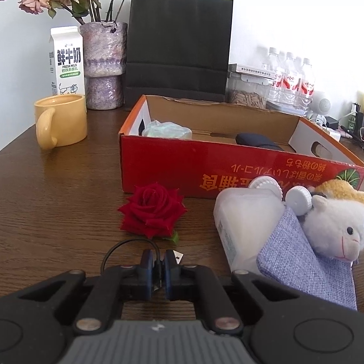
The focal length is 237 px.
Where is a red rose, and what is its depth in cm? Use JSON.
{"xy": [152, 214], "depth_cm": 19.9}
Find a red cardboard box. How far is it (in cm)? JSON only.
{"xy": [223, 166], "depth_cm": 23.9}
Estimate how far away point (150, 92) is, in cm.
55.8
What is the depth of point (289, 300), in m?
0.065
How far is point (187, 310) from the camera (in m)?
0.156
